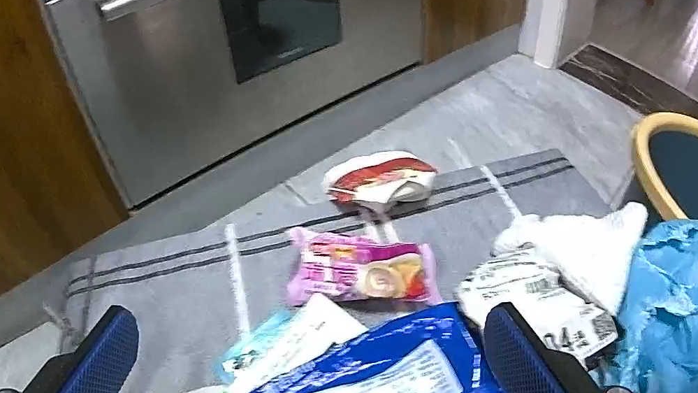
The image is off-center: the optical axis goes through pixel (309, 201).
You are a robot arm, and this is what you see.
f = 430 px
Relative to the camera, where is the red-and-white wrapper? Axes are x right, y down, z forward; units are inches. 2.4, -0.3, 14.1
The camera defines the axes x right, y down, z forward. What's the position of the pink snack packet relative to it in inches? 1.5, 2.2, 11.4
